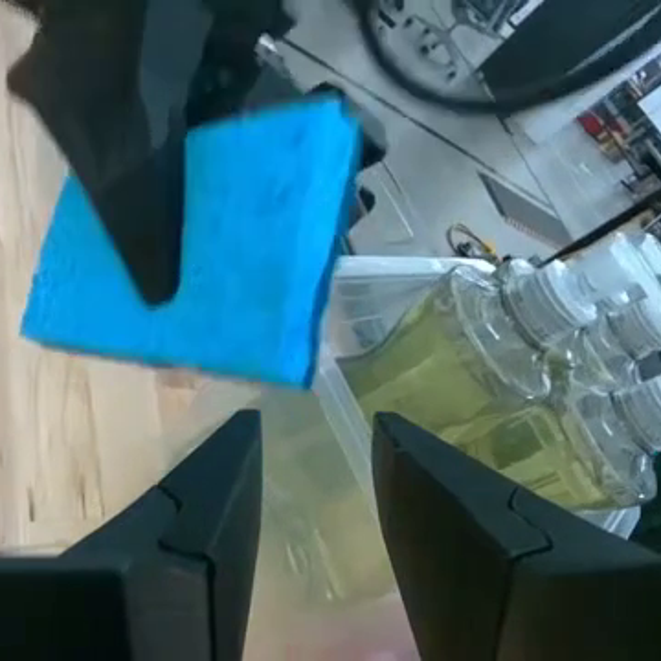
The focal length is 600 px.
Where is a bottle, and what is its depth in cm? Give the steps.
Pixel: (573, 448)
Edge pixels: (601, 394), (627, 505)
Size in the image = √((627 − 601)² + (505 − 394)²) = 114 px
Real size ≈ 4.9 cm
Distance from the camera = focal length × real size ÷ size in the image = 600 × 4.9 ÷ 114 = 25.8 cm
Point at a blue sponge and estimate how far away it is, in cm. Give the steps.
Pixel: (274, 156)
Edge pixels: (169, 364), (209, 125)
Size in the image = √((209 − 169)² + (364 − 125)²) = 242 px
Real size ≈ 6.1 cm
Distance from the camera = focal length × real size ÷ size in the image = 600 × 6.1 ÷ 242 = 15.1 cm
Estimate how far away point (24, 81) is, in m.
0.172
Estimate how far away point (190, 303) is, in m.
0.147
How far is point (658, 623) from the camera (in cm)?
4.1
